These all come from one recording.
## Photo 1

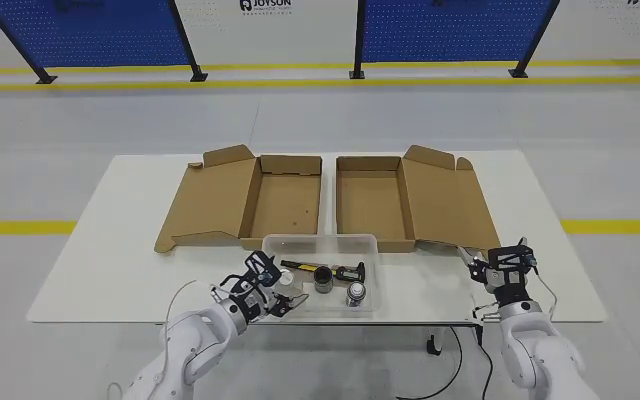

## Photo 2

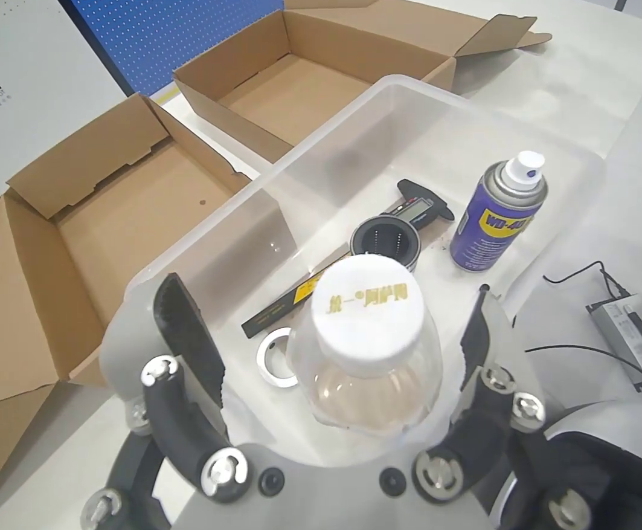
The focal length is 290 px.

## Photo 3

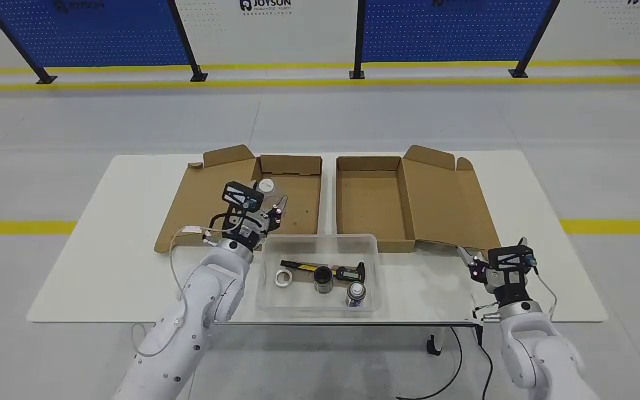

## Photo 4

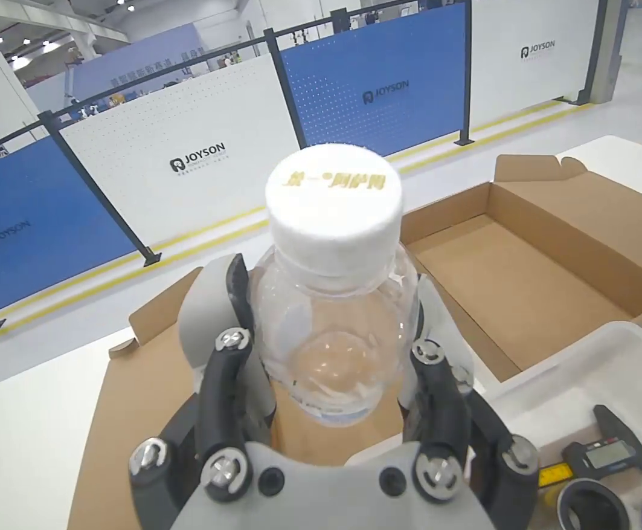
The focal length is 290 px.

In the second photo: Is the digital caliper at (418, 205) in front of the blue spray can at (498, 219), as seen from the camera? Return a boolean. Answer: false
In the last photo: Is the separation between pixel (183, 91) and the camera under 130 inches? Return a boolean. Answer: true
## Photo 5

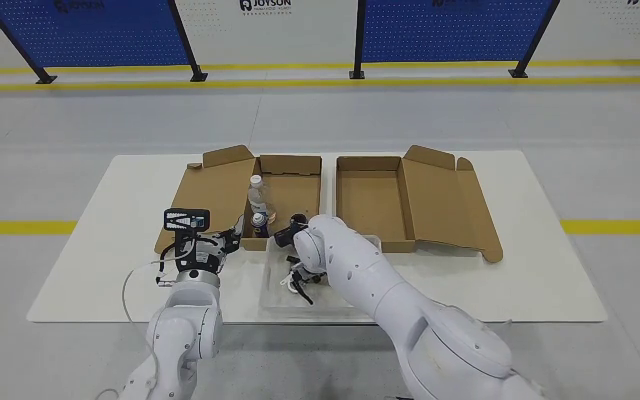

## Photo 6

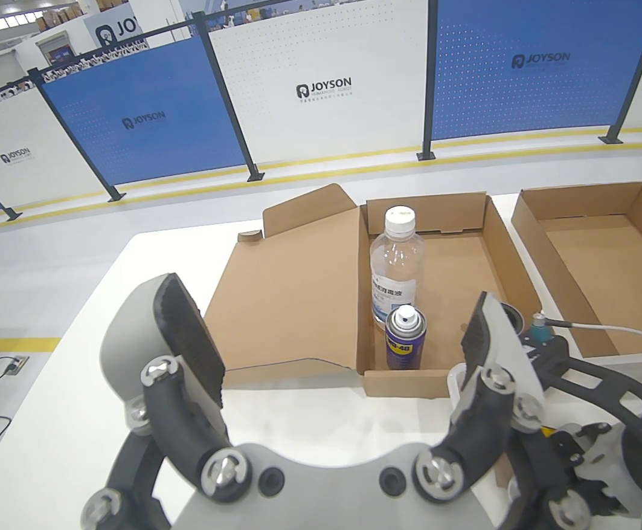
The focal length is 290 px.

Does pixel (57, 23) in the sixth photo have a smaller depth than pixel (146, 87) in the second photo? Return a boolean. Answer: false
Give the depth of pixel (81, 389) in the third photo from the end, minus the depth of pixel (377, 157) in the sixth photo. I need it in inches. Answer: -77 inches
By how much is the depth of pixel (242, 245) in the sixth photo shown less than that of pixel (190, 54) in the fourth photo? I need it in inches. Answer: 60 inches
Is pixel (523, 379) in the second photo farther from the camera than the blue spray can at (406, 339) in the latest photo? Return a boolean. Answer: false
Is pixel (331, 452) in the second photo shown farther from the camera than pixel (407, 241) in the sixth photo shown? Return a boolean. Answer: false
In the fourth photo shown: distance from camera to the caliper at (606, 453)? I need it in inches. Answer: about 9 inches
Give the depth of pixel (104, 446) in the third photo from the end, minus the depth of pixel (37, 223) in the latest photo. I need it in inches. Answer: -95 inches
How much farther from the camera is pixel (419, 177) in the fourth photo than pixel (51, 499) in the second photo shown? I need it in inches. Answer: 82 inches
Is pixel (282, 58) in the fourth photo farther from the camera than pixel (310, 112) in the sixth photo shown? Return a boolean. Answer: false
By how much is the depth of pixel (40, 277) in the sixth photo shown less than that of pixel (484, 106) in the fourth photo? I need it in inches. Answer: 18 inches
